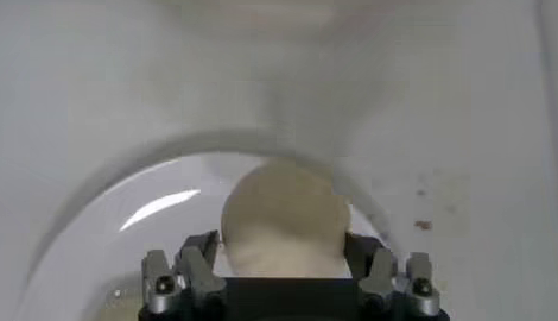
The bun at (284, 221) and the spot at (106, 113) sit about 21.8 cm from each other.
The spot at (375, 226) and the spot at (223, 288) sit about 26.0 cm from each other.
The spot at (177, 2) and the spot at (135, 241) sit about 23.1 cm from each other.
